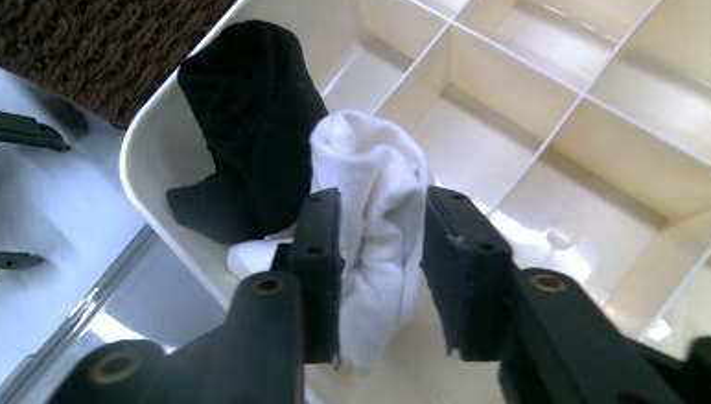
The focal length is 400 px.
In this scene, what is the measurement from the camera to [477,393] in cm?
17.1

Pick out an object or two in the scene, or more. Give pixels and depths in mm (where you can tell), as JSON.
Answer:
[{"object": "white sock", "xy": [376, 205]}, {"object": "black sock", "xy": [245, 115], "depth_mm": 140}]

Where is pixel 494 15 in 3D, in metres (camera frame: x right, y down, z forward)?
(0.066, -0.089, 0.190)

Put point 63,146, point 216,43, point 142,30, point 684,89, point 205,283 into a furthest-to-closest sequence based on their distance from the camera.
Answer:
point 63,146
point 142,30
point 684,89
point 216,43
point 205,283

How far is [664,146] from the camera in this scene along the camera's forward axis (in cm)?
13.5

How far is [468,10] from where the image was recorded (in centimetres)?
16.4

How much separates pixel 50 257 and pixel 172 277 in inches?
3.42

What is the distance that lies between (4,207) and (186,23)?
0.169 meters

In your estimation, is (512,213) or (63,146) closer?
(512,213)

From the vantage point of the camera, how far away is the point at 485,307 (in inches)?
2.89

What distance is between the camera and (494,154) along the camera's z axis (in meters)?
0.190

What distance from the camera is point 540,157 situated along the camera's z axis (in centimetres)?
18.5

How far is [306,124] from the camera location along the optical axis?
5.24 inches

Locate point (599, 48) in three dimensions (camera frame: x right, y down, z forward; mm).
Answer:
(116, -73, 190)

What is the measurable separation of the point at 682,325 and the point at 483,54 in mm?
133

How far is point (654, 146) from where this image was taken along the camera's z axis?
137mm

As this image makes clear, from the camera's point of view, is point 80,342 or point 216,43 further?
point 80,342

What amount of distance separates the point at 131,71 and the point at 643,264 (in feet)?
0.848
